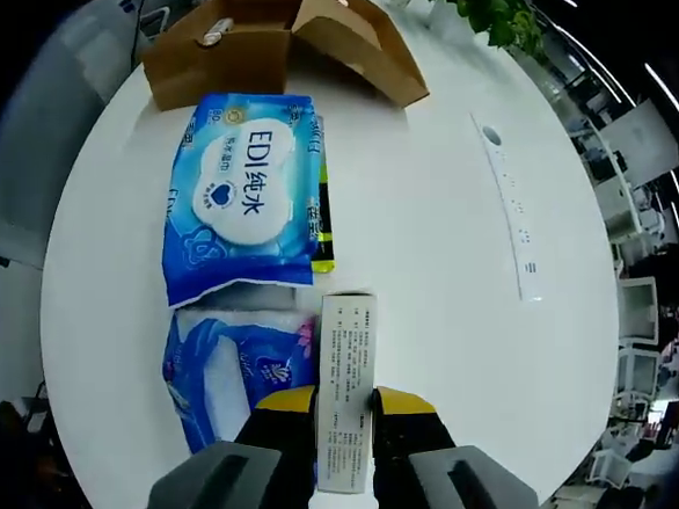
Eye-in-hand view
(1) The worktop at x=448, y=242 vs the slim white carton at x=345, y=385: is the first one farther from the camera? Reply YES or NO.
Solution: YES
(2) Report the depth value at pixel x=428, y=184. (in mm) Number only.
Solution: 235
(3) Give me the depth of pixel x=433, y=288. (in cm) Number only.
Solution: 20.4
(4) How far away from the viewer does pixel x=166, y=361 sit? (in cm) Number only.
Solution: 10.0
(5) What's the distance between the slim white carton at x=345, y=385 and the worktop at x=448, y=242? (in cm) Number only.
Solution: 17.2
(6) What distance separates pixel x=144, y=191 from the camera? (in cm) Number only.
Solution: 16.9
